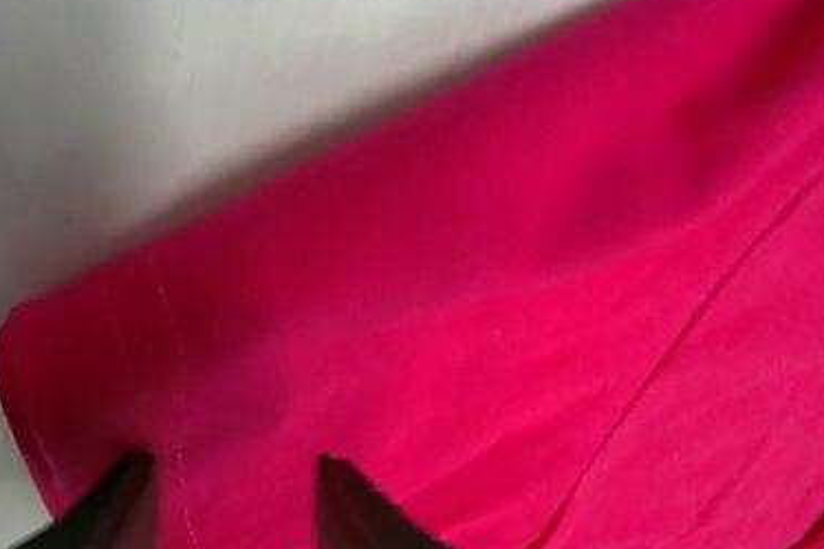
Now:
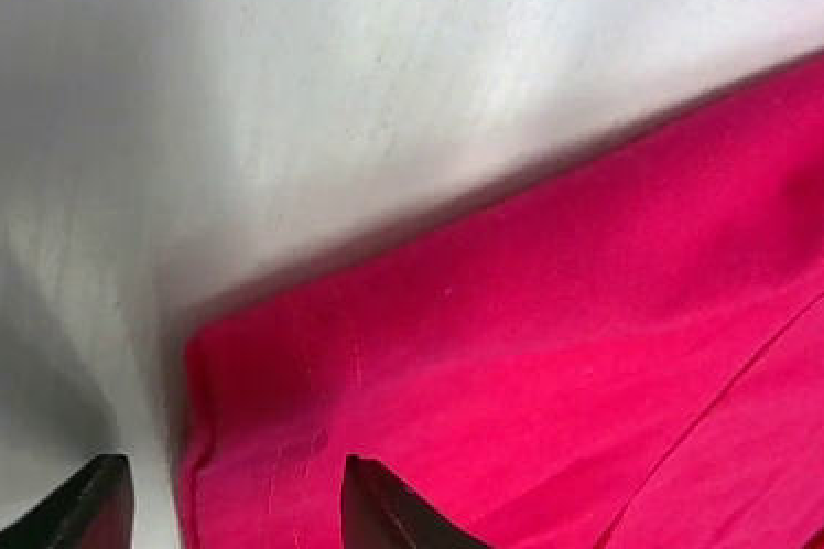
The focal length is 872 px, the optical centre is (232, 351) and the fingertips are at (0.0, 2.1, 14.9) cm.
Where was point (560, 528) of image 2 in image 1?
[500, 510]
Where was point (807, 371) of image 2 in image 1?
[766, 329]
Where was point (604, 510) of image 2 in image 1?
[550, 490]
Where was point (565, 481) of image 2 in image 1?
[498, 459]
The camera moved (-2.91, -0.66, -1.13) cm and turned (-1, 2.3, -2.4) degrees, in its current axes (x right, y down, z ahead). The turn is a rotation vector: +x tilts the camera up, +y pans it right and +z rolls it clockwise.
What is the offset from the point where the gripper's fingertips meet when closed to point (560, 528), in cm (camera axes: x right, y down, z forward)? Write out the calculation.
Match in image 1: (500, 510)
Lens distortion: small
Without the rotation = (500, 510) rotated by (1, -2.3, 2.4) degrees = (455, 503)
Disparity in x = 455 - 560 = -105 px
Pixels from centre = 455 - 232 = 223 px
Depth = (focal length * move right - pixels from centre * move ahead) / disparity = (872 * (-2.91) - 223 * (-1.13)) / (-105) = (-2537.52 - (-251.99)) / (-105) = -2285.53 / (-105) = 21.8 cm
Right of the camera = (x - centre x) * depth / focal length = (560 - 232) * 21.8 / 872 = 8.2 cm
Down from the camera = (y - centre y) * depth / focal length = (528 - 351) * 21.8 / 872 = 4.4 cm
Offset = (right, down, depth) - fingertips = (8.2, 4.4, 21.8) - (0.0, 2.1, 14.9) = (8.2, 2.3, 6.9) cm
Between the fingers? no
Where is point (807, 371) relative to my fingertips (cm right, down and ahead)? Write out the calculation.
Match in image 1: (766, 329)
Lens distortion: small
Without the rotation = (766, 329) rotated by (1, -2.3, 2.4) degrees = (720, 336)
Disparity in x = 720 - 807 = -87 px
Pixels from centre = 720 - 232 = 488 px
Depth = (focal length * move right - pixels from centre * move ahead) / disparity = (872 * (-2.91) - 488 * (-1.13)) / (-87) = (-2537.52 - (-551.44)) / (-87) = -1986.08 / (-87) = 22.8 cm
Right of the camera ≈ 15.2 cm
Down from the camera ≈ 0.5 cm
Offset = (right, down, depth) - fingertips = (15.2, 0.5, 22.8) - (0.0, 2.1, 14.9) = (15.2, -1.6, 7.9) cm
Between the fingers? no
